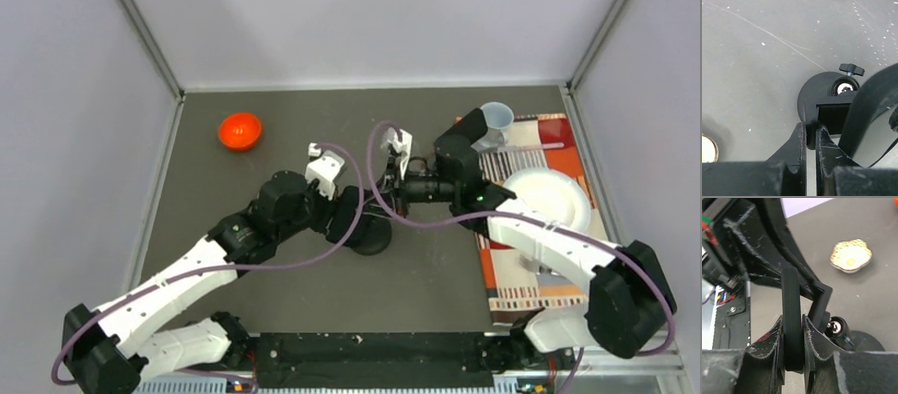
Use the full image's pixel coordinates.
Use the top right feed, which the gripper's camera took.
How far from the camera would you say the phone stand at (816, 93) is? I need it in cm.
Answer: 33.4 cm or so.
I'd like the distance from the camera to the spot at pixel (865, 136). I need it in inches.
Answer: Around 3.6 in.
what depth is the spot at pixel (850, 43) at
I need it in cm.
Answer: It's roughly 36.4 cm from the lens.
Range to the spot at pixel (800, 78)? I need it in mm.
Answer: Somewhere near 354 mm.
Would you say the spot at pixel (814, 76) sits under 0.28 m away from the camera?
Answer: No.
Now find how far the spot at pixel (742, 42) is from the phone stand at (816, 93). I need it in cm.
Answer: Somewhere around 17.0 cm.
